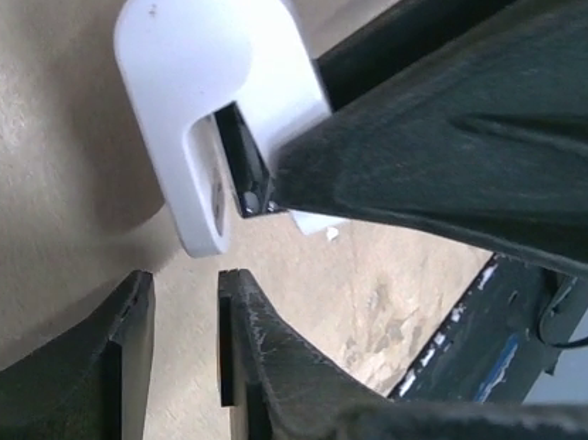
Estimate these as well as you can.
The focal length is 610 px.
For this image, determine the depth of the point at column 560, row 205. Measure in millimeters. Answer: 120 millimetres.
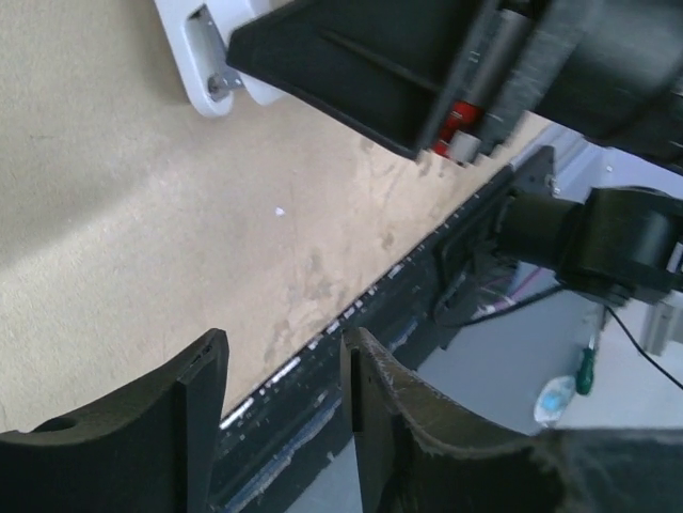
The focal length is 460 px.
For this image, determine the depth of the point at column 12, row 82. Measure in millimeters. Answer: 154 millimetres.
